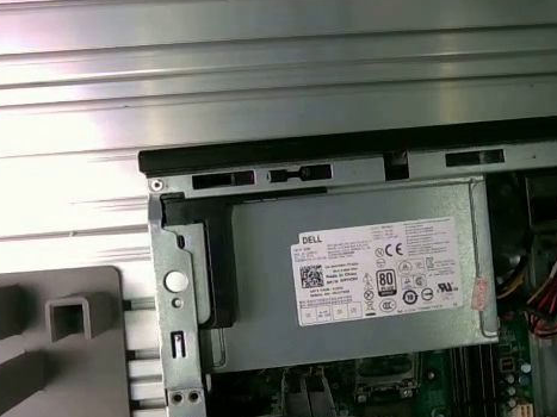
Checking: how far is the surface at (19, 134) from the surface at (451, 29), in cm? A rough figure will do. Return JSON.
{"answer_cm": 35}
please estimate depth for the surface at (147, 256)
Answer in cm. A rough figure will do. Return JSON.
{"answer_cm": 37}
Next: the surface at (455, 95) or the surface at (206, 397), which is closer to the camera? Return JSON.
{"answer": "surface at (206, 397)"}
